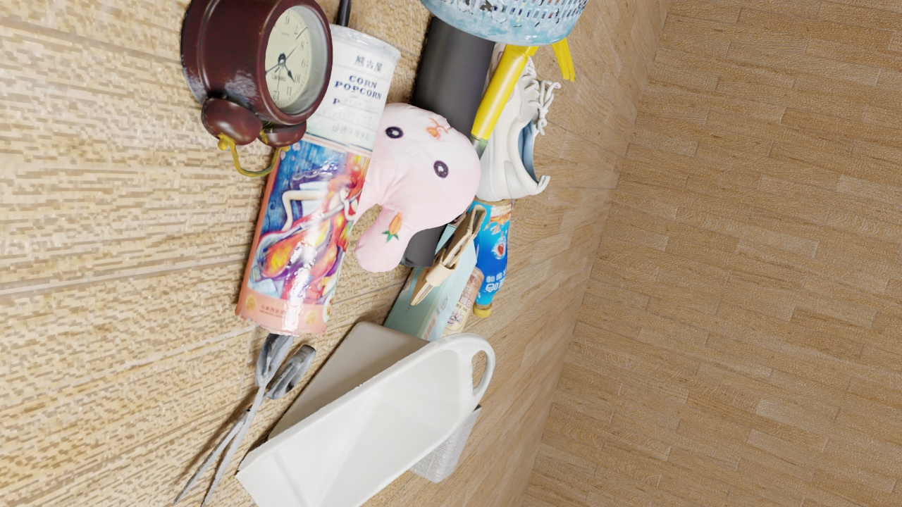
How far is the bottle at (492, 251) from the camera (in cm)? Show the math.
Edge pixels: (490, 202), (487, 316)
Physical size parallel to the image plane ≈ 16.9 cm
Apparent size = √((490 − 487)² + (316 − 202)²) = 114 px
Focal length ≈ 650 px
Depth = focal length × physical size ÷ apparent size = 650 × 16.9 ÷ 114 = 96.4 cm
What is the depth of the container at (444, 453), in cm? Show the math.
Edge pixels: (410, 470), (481, 406)
Physical size parallel to the image plane ≈ 14.1 cm
Apparent size = √((481 − 410)² + (470 − 406)²) = 96 px
Depth = focal length × physical size ÷ apparent size = 650 × 14.1 ÷ 96 = 95.5 cm
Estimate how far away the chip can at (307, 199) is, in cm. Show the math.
Edge pixels: (358, 31), (275, 334)
Physical size parallel to the image plane ≈ 22.9 cm
Apparent size = √((358 − 275)² + (334 − 31)²) = 314 px
Depth = focal length × physical size ÷ apparent size = 650 × 22.9 ÷ 314 = 47.4 cm
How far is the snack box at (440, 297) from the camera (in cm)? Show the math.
Edge pixels: (471, 242), (423, 339)
Physical size parallel to the image plane ≈ 13.6 cm
Apparent size = √((471 − 423)² + (339 − 242)²) = 108 px
Depth = focal length × physical size ÷ apparent size = 650 × 13.6 ÷ 108 = 81.9 cm
